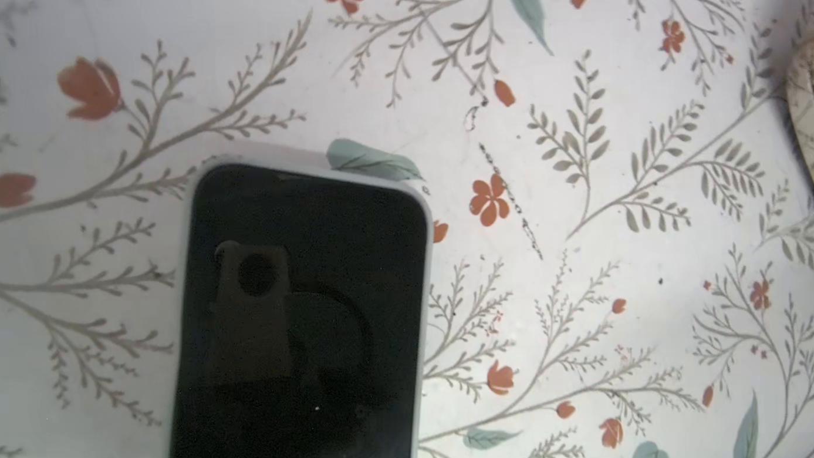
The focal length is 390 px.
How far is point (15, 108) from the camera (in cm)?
9.9
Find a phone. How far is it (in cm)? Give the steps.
Position in the image: (299, 378)
Endpoints: (176, 388), (417, 407)
Size in pixels = √((417 − 176)² + (407 − 388)²) = 242 px
Actual size ≈ 6.8 cm
Depth = focal length × actual size ÷ size in pixels = 390 × 6.8 ÷ 242 = 11.0 cm
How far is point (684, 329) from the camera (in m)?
0.158
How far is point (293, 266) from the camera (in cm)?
11.0
